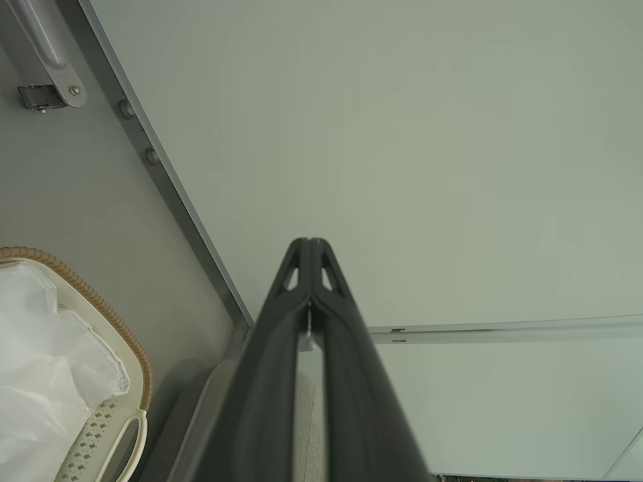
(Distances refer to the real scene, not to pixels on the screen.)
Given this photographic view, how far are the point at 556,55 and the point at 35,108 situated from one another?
72.6cm

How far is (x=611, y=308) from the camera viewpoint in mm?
708

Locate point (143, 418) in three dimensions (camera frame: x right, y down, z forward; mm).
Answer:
(-237, 238, 422)

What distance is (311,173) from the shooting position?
0.61m

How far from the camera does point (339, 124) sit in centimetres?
55.2

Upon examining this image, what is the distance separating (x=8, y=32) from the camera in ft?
1.34

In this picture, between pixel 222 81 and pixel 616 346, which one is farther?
pixel 616 346

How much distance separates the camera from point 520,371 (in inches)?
33.56

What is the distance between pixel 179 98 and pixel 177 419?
1.979 feet

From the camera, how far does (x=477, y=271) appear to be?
0.70 m

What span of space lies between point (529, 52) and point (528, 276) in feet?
1.42

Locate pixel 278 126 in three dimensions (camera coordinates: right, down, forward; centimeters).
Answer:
(-7.5, -20.2, 56.7)

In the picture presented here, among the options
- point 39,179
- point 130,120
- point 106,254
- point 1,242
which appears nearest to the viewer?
point 1,242

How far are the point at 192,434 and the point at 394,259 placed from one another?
51.4 centimetres

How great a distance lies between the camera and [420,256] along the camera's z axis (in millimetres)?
703

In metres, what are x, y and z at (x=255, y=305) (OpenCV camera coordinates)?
(-0.175, 0.172, 0.870)

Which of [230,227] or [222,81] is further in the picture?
[230,227]

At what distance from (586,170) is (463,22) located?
0.31m

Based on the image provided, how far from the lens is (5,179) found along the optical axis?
15.88 inches

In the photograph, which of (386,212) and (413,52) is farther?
(386,212)

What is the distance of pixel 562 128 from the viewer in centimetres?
50.3

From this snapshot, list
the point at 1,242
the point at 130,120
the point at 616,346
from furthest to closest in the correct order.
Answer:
1. the point at 616,346
2. the point at 130,120
3. the point at 1,242

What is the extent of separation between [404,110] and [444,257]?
1.052 ft
